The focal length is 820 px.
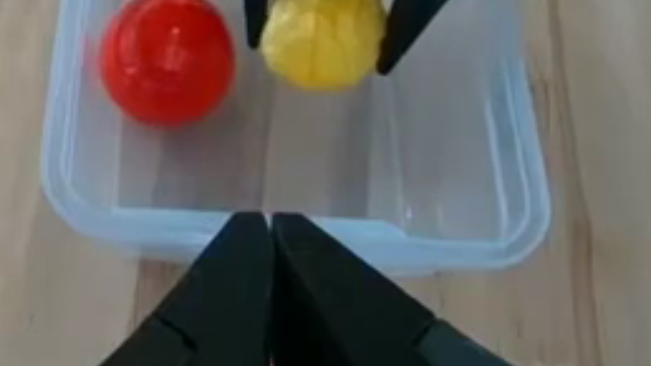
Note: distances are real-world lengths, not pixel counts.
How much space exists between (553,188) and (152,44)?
0.190 metres

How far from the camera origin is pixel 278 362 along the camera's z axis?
9.2cm

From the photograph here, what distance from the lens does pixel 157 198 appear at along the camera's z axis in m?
0.331

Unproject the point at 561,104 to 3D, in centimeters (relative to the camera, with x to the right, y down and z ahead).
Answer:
(11.0, -3.8, 40.6)

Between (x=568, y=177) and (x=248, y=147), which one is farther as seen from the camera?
(x=568, y=177)

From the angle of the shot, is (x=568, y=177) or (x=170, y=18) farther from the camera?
(x=568, y=177)

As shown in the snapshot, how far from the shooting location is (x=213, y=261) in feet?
0.291

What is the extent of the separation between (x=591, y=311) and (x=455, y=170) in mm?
79

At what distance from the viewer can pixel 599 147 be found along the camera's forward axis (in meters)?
0.400

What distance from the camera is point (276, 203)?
344 mm

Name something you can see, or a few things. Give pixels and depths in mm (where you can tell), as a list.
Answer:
- red ball (165, 59): 318 mm
- tupperware (498, 167)

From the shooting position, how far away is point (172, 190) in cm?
33.4

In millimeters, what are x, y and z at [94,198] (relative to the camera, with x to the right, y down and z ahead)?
(-94, 6, 324)

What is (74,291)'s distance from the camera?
1.003 ft

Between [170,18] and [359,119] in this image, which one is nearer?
[170,18]

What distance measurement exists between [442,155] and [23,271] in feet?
0.613

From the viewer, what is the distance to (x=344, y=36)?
30.8cm

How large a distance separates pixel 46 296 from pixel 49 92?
3.52 inches
